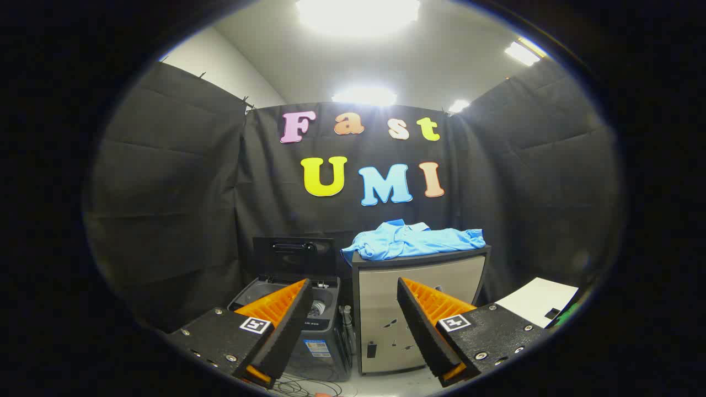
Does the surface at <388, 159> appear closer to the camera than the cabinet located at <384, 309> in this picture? No
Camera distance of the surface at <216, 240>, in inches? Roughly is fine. 31 inches
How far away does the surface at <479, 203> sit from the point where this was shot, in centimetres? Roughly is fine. 105 centimetres
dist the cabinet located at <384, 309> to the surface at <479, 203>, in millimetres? 1072 millimetres
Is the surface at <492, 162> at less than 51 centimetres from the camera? No
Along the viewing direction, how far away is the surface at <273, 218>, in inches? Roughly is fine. 42 inches
